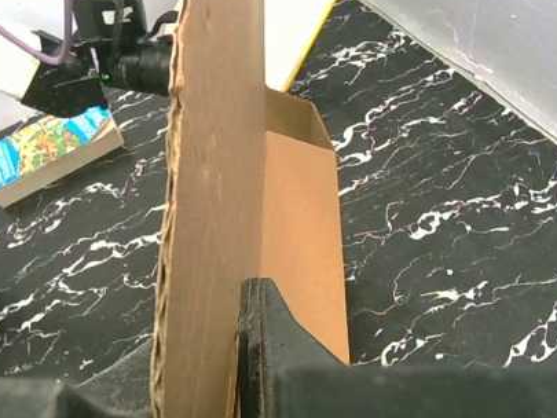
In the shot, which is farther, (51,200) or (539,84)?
(51,200)

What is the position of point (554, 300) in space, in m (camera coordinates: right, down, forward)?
(0.255, 0.085, 0.499)

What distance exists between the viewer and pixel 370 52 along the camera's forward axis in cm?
78.9

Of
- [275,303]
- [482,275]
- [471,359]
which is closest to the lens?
[275,303]

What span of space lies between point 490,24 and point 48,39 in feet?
1.653

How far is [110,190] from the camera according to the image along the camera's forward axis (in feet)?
2.405

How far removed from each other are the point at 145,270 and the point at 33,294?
0.146 meters

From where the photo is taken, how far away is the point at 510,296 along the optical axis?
51.0cm

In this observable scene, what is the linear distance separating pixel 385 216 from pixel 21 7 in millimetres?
639

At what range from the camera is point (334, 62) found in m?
0.792

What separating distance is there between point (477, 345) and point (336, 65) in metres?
0.458

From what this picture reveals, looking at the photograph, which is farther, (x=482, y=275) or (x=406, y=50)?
(x=406, y=50)

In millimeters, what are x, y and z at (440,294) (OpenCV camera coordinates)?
(158, 84, 527)

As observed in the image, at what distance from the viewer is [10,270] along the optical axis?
0.684 metres

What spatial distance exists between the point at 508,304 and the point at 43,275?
0.532 meters

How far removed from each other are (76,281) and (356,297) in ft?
1.111

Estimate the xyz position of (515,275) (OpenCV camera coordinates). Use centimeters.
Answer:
(22.8, 6.5, 52.2)

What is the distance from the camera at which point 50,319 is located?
61.9 cm

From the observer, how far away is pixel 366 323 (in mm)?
526

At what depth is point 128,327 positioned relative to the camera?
587 millimetres

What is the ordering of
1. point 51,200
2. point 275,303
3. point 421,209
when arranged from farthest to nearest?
point 51,200 → point 421,209 → point 275,303

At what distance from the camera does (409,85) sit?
28.61 inches
